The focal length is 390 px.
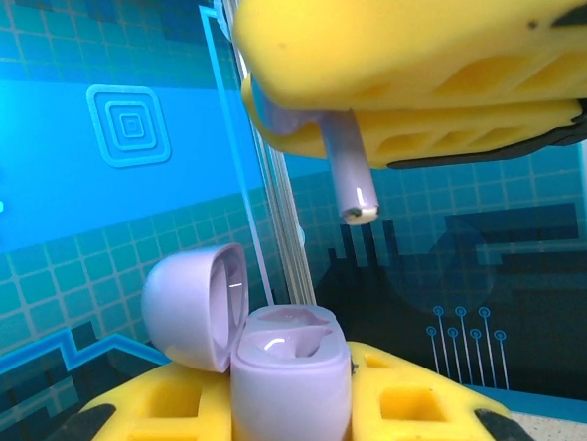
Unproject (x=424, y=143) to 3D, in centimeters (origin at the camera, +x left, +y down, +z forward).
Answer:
(-2.4, -1.4, 7.3)

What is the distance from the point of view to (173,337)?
0.071m

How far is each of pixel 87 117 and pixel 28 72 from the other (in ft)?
0.264

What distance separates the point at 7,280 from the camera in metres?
0.416

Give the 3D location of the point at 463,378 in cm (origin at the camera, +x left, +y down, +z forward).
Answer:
(-29.8, 27.8, 67.6)

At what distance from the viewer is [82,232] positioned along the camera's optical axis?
48.8 cm

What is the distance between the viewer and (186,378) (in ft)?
0.254

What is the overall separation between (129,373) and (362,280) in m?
0.432

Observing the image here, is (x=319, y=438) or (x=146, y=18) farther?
(x=146, y=18)

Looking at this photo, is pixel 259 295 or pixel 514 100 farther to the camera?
pixel 259 295

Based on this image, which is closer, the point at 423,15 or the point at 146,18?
the point at 423,15

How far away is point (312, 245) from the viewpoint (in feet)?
2.591

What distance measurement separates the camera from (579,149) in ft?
1.685

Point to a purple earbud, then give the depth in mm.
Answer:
(353, 175), 58 mm

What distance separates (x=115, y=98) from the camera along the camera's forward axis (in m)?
0.544

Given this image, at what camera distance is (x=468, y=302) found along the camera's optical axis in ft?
2.102

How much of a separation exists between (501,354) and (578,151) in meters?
0.333

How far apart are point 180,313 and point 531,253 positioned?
62.7 cm

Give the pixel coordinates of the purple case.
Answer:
(288, 373)
